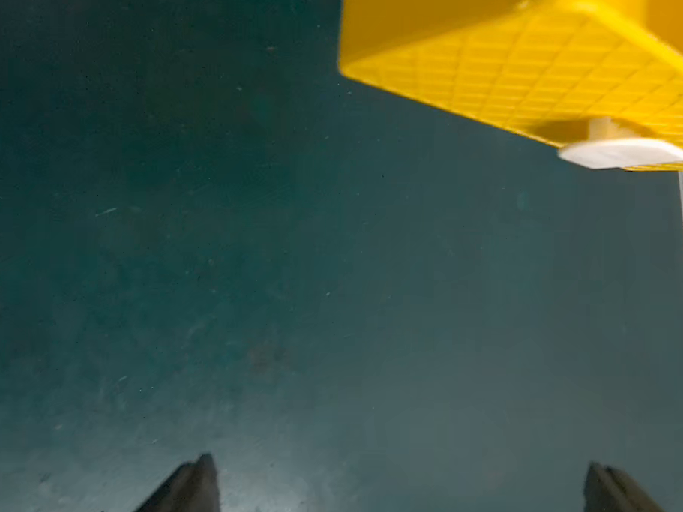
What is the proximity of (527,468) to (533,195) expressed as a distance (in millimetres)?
203

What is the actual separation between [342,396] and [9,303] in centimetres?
16.0

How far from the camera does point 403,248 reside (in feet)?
1.048

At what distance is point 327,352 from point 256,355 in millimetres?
42

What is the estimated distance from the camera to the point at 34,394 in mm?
208

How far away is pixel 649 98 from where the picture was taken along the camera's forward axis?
11.7cm

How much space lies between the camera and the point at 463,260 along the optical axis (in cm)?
35.3

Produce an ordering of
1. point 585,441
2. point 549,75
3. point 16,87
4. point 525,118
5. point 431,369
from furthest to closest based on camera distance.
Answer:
point 585,441, point 431,369, point 16,87, point 525,118, point 549,75

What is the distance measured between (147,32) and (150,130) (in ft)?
0.137

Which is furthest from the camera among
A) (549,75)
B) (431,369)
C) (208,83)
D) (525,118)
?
(431,369)

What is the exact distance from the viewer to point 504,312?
1.242ft

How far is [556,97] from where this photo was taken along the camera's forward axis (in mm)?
125

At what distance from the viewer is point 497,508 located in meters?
0.364

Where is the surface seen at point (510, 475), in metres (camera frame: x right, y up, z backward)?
(0.128, -0.152, -0.375)

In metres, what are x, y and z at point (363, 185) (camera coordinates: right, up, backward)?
(0.015, 0.041, -0.302)

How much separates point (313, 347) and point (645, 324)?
43.4cm

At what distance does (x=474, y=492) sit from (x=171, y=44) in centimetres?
31.8

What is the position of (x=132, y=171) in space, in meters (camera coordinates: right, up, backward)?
(-0.088, 0.035, -0.228)

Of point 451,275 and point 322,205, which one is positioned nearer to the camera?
point 322,205

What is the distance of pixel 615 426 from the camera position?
0.475 m

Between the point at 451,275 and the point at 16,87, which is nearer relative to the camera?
the point at 16,87

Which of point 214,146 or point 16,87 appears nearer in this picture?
point 16,87

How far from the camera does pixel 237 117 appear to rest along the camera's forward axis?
0.256m
